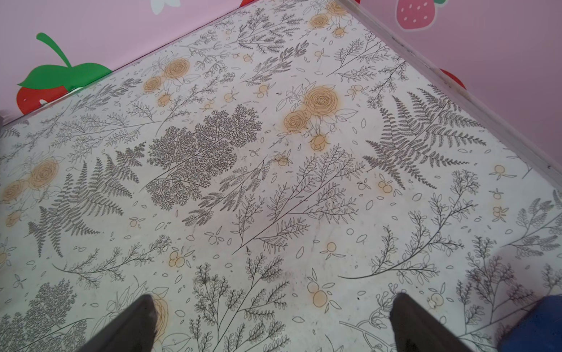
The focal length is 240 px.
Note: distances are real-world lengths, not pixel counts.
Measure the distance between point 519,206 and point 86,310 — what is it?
1.346 ft

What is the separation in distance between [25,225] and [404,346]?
0.392 meters

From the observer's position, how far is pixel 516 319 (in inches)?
7.61

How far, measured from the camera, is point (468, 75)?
0.312 metres

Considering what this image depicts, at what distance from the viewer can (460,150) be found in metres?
0.251

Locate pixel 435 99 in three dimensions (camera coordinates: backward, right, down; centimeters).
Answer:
(-27.8, 17.4, -8.0)

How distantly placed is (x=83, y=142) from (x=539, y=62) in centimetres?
52.6

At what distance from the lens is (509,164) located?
0.240 metres

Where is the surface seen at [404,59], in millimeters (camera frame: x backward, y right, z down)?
(-308, 154, -137)

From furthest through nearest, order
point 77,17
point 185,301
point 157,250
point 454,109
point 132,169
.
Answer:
1. point 77,17
2. point 132,169
3. point 454,109
4. point 157,250
5. point 185,301

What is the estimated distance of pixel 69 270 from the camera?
24.9 cm

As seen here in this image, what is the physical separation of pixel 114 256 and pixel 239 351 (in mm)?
156

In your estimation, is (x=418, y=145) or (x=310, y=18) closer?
(x=418, y=145)

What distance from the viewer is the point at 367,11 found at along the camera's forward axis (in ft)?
1.354

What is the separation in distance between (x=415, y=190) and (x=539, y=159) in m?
0.165

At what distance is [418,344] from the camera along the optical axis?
0.081 metres

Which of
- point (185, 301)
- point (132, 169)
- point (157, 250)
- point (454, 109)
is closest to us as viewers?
point (185, 301)

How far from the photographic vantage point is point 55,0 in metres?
0.305

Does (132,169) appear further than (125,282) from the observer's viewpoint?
Yes

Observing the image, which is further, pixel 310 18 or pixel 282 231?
pixel 310 18

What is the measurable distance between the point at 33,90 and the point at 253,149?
0.372m

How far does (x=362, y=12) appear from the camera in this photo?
1.360 ft

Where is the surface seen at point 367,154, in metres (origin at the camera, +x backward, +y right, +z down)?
(-0.261, 0.092, -0.021)
